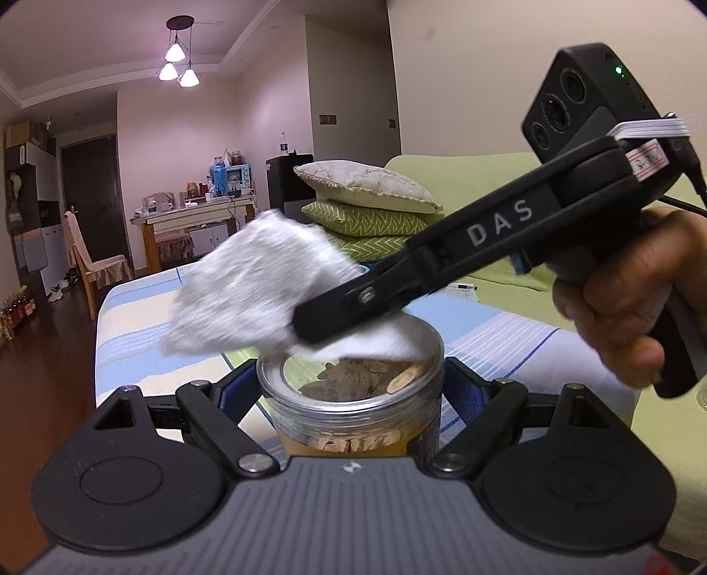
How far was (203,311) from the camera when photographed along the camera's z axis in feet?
0.419

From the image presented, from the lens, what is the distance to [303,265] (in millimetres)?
125

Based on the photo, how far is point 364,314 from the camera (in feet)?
0.365

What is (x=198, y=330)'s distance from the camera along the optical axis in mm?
128

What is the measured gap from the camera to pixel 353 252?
3.014ft

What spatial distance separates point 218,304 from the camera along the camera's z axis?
0.414ft

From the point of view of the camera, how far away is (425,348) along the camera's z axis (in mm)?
123

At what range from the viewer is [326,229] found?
3.060 feet

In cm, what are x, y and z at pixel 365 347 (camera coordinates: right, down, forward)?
(0.4, 2.2, 12.1)
